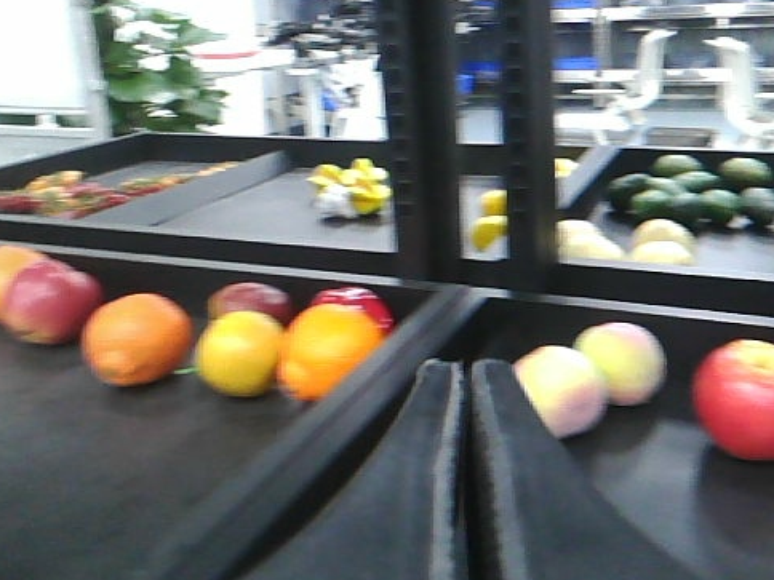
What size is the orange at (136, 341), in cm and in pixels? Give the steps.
Real span ≈ 9.1 cm
Endpoints: (131, 294), (142, 384)
Apparent span = √((142 - 131)² + (384 - 294)²) = 91 px
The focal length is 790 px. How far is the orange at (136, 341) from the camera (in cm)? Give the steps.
Depth = focal length × real span / apparent span = 790 × 9.1 / 91 = 79.0 cm
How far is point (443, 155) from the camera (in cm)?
87.0
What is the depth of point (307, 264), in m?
1.027
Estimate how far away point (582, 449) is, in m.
0.665
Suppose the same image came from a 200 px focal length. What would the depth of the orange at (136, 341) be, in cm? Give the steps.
Depth = focal length × real span / apparent span = 200 × 9.1 / 91 = 20.0 cm
